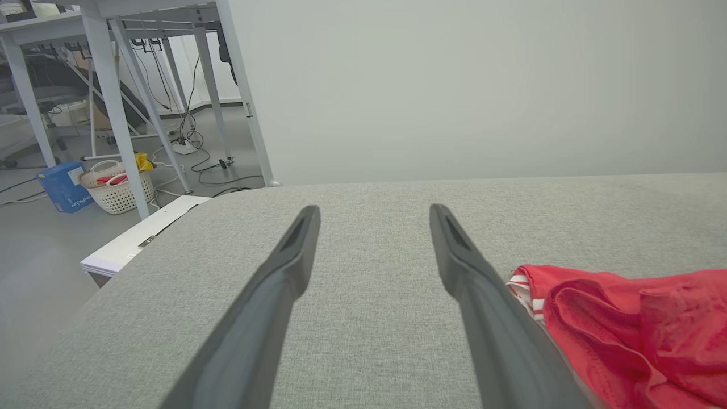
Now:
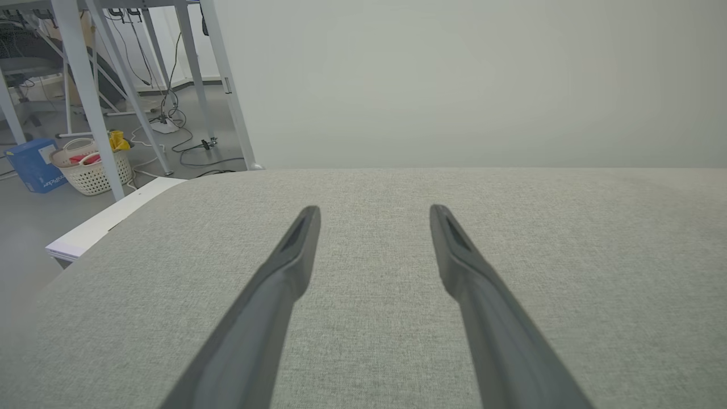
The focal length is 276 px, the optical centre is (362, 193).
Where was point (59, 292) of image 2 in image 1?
[113, 296]
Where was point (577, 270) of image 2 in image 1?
[572, 267]
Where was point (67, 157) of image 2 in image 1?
[94, 178]
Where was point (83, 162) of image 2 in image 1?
[110, 183]
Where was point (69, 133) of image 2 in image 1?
[93, 155]
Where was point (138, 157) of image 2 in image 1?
[160, 177]
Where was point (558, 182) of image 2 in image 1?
[557, 190]
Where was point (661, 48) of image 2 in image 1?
[653, 61]
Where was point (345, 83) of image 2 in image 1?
[356, 105]
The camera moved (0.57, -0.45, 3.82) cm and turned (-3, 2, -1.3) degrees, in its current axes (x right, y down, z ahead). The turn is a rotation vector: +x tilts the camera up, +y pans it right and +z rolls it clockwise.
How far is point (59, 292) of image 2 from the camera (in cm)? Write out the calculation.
Same point in image 1: (113, 296)
Lens distortion: too large to triangulate
Depth ≈ 25.7 cm
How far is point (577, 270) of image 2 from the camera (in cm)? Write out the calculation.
Same point in image 1: (572, 267)
Lens distortion: small
Corrected for the turn = (572, 267) rotated by (3, -2, 1.3) degrees = (553, 255)
Shift in x = 553 − 577 = -24 px
Pixels from centre = 553 − 362 = 191 px
Depth = (focal length × move right − pixels from centre × move ahead) / shift = (276 × 0.57 − 191 × 3.82) / (-24) = (157.32 − 729.62) / (-24) = -572.3 / (-24) = 23.8 cm
